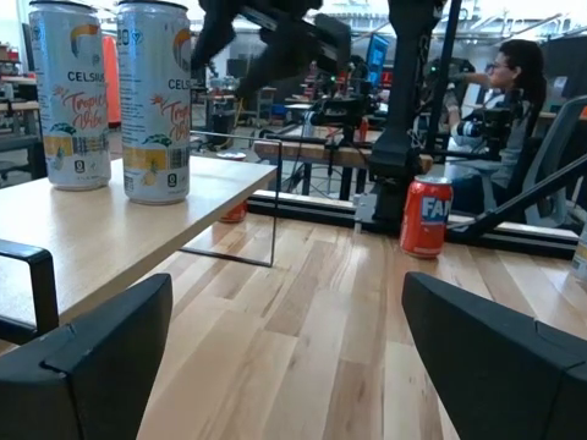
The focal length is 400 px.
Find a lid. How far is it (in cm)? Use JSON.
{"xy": [428, 179], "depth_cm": 62.8}
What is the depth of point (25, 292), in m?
0.193
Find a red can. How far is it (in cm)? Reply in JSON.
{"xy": [428, 203], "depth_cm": 61.1}
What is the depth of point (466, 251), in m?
0.671
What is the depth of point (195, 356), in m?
0.381
